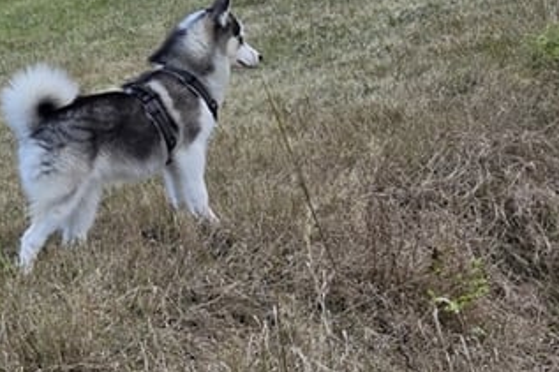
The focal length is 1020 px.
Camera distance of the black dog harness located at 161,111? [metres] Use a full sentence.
The range from the camera to the black dog harness located at 161,111 is 3.46 m.

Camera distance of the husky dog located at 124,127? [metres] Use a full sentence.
The range from the camera to the husky dog located at 124,127 is 3.41 m.

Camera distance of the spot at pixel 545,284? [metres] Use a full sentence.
The range from the camera to the spot at pixel 545,284 is 3.26 m.

